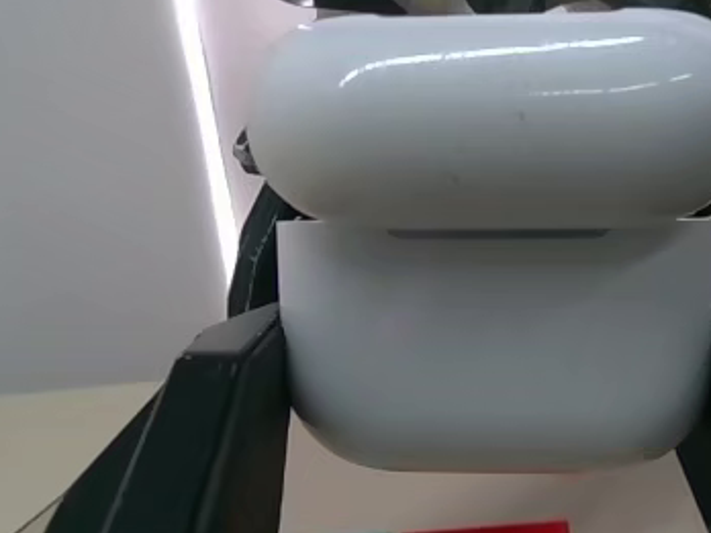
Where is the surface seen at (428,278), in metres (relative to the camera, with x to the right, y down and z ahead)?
(0.008, 0.001, 0.085)

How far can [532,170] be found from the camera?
73 millimetres

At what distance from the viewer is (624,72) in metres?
0.070

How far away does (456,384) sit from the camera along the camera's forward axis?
87 millimetres

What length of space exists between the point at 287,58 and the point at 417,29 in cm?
1.3

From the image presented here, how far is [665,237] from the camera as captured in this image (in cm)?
8.0

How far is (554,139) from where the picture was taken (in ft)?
0.234

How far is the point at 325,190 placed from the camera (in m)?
0.078

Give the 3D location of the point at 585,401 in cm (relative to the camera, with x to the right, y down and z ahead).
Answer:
(2.5, 1.5, 8.5)

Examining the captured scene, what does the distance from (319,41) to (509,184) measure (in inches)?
0.88

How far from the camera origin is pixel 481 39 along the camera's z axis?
7.3 centimetres

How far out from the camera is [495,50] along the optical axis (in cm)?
7.2

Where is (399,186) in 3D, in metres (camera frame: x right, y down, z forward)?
(0.004, -0.007, 0.076)

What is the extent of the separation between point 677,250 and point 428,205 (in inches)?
1.04

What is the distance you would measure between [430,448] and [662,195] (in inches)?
1.48

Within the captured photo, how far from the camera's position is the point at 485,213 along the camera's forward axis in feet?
0.254

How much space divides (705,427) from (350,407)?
41 millimetres
